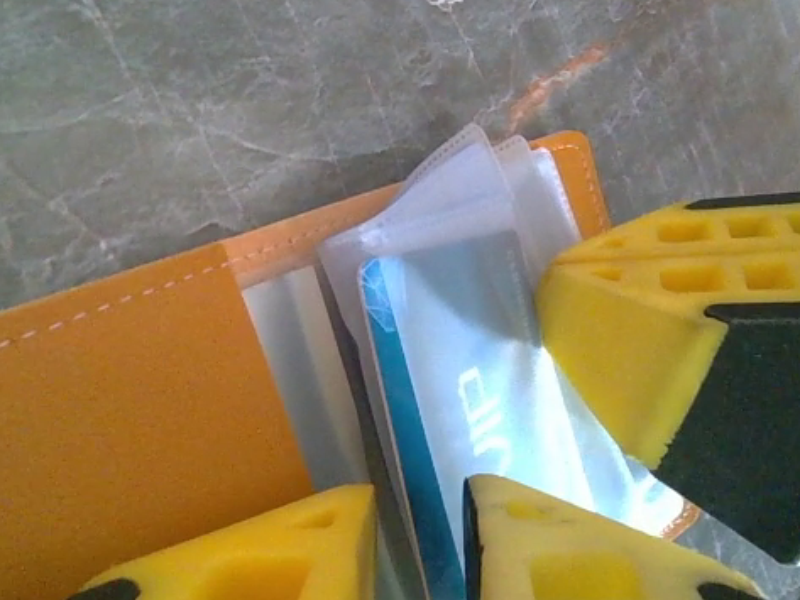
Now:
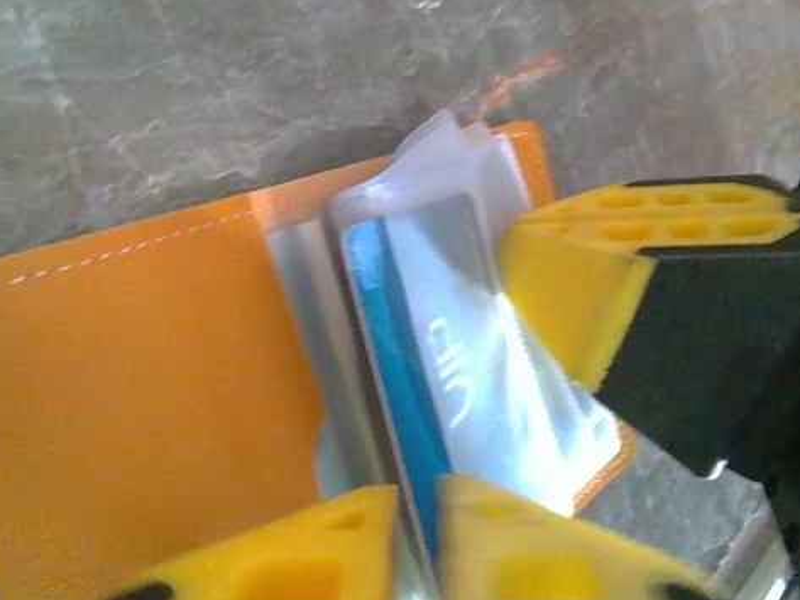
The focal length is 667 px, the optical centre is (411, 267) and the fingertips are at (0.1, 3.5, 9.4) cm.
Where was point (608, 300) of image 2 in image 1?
[668, 369]
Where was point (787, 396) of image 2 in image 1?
out of view
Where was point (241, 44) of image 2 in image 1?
[216, 69]
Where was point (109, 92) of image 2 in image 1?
[47, 143]
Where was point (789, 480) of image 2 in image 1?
out of view
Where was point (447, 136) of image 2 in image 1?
[475, 158]
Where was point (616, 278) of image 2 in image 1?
[678, 344]
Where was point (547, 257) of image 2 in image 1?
[593, 311]
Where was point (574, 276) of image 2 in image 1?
[626, 337]
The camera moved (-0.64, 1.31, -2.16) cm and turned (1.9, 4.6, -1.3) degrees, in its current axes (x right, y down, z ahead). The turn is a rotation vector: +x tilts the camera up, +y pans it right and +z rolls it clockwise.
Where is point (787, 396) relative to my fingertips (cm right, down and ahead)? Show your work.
In image 1: out of view, so can't triangulate
Depth by eye ≈ 13.8 cm
Right of the camera = (x - centre x) * depth / focal length = (787 - 411) * 13.8 / 667 = 7.8 cm
Down from the camera = (y - centre y) * depth / focal length = (396 - 267) * 13.8 / 667 = 2.7 cm
From the fingertips = (right, down, depth) - fingertips = (7.8, 2.7, 13.8) - (0.1, 3.5, 9.4) = (7.7, -0.8, 4.4) cm
Between the fingers? no
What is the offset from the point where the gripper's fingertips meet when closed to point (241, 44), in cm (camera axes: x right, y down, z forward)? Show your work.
In image 1: (216, 69)
Lens distortion: small
With the camera's turn undone = (216, 69) rotated by (-1.9, -4.6, 1.3) degrees = (163, 83)
Disparity in x = 163 - 241 = -78 px
Pixels from centre = 163 - 411 = -248 px
Depth = (focal length * move right - pixels from centre * move ahead) / disparity = (667 * (-0.64) - (-248) * (-2.16)) / (-78) = (-426.88 - 535.68) / (-78) = -962.56 / (-78) = 12.3 cm
Right of the camera = (x - centre x) * depth / focal length = (241 - 411) * 12.3 / 667 = -3.1 cm
Down from the camera = (y - centre y) * depth / focal length = (44 - 267) * 12.3 / 667 = -4.1 cm
From the fingertips = (right, down, depth) - fingertips = (-3.1, -4.1, 12.3) - (0.1, 3.5, 9.4) = (-3.2, -7.6, 2.9) cm
Between the fingers? no
